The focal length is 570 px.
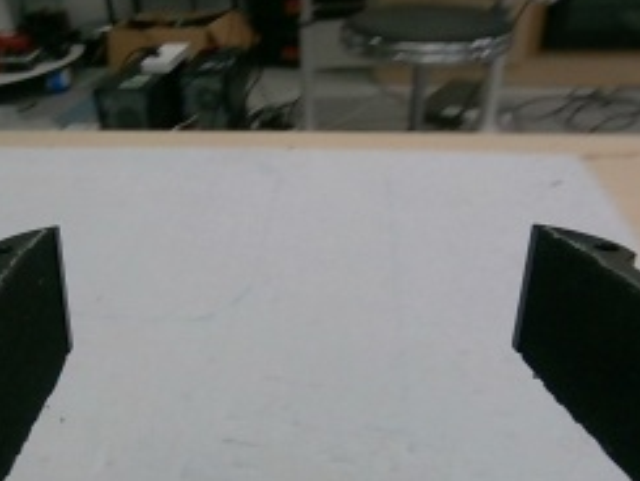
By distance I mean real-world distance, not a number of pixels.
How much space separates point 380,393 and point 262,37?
283.5 centimetres

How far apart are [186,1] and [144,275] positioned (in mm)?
3142

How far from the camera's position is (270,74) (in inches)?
111.49

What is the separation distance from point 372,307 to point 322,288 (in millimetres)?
27

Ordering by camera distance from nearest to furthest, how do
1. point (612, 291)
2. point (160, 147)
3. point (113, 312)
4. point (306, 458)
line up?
point (612, 291) < point (306, 458) < point (113, 312) < point (160, 147)

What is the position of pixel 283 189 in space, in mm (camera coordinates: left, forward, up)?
(25, 376, 34)

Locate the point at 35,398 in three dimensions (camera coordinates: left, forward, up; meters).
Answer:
(0.044, 0.082, -0.025)

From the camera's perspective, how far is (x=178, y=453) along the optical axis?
7.97 inches

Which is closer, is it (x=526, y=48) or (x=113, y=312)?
(x=113, y=312)

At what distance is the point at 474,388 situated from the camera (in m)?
0.235

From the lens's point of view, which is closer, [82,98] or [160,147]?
[160,147]

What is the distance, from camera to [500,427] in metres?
0.219

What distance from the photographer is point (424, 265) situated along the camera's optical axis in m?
0.306

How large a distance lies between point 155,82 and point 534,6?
1.739m

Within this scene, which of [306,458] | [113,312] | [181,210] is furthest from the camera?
[181,210]

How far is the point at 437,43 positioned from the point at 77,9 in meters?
2.742

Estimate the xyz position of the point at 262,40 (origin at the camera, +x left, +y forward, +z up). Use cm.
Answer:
(29.6, 283.7, 100.8)

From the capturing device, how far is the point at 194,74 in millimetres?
1684

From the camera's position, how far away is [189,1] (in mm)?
3047

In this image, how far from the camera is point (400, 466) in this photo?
0.666 feet

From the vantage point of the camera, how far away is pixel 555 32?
2.594 meters

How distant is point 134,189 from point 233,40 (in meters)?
2.427
